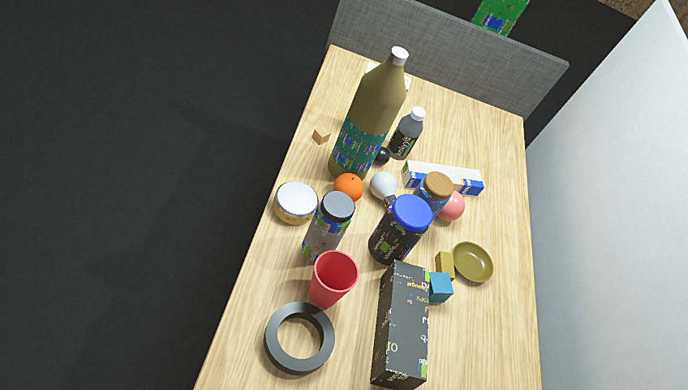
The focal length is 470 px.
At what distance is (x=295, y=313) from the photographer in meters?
0.780

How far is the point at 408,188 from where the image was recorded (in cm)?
104.3

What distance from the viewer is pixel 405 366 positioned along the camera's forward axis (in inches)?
28.49

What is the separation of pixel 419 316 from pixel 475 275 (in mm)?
227

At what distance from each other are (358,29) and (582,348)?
90.0 centimetres

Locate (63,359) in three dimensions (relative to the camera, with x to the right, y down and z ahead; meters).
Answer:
(-0.718, 0.421, 1.212)

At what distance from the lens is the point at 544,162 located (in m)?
1.302

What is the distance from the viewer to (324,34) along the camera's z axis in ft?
7.794

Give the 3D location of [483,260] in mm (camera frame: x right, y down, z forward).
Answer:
(288, 135, 978)

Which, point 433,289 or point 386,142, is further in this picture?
point 386,142

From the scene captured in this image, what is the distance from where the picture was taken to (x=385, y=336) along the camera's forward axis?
75.5cm

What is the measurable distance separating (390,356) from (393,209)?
0.243 meters

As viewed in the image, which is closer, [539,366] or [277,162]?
[539,366]

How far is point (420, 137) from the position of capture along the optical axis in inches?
45.73

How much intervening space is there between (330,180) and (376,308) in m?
0.289

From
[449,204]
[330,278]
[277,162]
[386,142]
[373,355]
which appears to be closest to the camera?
[373,355]

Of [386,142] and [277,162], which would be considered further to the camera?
[277,162]

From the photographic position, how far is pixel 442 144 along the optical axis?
3.841ft

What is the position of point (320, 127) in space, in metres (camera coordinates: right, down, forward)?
(-0.051, -0.148, 1.044)

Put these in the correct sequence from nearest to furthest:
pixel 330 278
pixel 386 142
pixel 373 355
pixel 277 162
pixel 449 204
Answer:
pixel 373 355, pixel 330 278, pixel 449 204, pixel 386 142, pixel 277 162

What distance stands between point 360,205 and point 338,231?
202mm

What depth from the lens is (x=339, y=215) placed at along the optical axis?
2.494 ft

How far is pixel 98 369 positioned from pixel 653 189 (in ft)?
4.377
